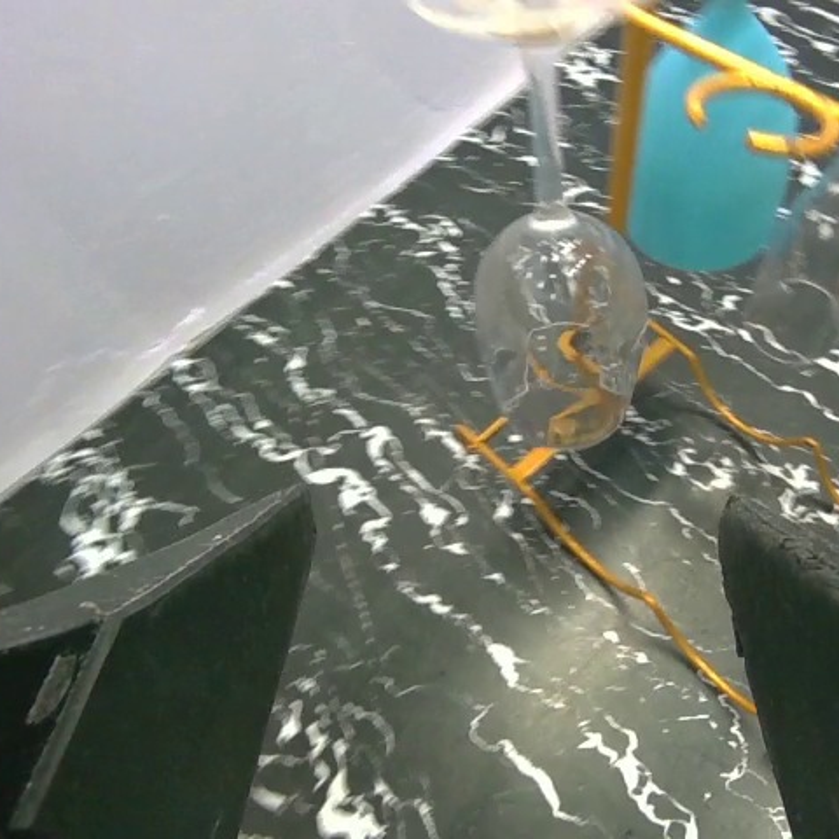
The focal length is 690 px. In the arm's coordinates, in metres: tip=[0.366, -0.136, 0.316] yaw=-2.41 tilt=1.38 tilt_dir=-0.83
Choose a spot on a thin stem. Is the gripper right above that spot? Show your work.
Thin stem: pixel (539, 60)
Where the gripper would land: (542, 701)
Error right in the picture ≈ 0.008 m
Error up in the picture ≈ 0.124 m
Picture right, in the arm's axes = (cos(yaw), sin(yaw)) = (cos(-2.41), sin(-2.41)) = (-0.744, -0.668)
Picture up, in the arm's axes = (-sin(yaw), cos(yaw)) = (0.668, -0.744)
Move = error right * picture right + error up * picture up = 0.008 * (-0.744, -0.668) + 0.124 * (0.668, -0.744) = (0.077, -0.098) m
Target = tip + move = (0.366, -0.136) + (0.077, -0.098) = (0.443, -0.234) m
Distance to move = sqrt(0.077^2 + (-0.098)^2) = 0.125 m
Lined up (within 0.02 m)? 0.125 >= 0.02, so no
